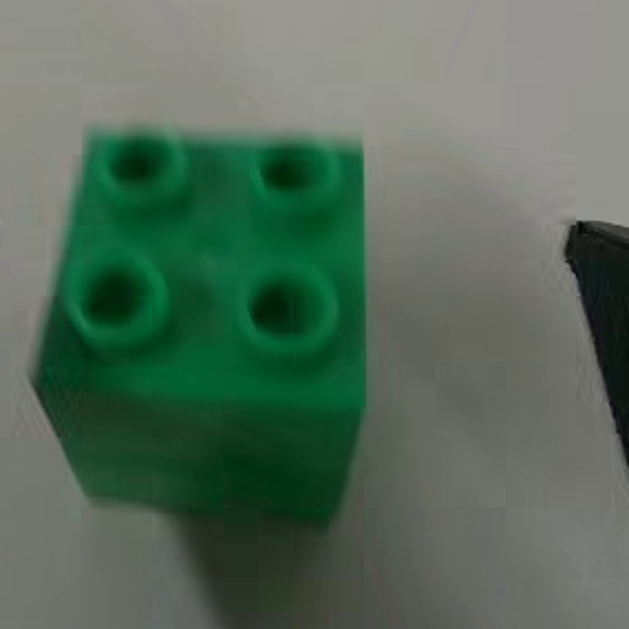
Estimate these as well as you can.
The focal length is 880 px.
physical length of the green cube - 4.7 cm
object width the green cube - 3.3 cm
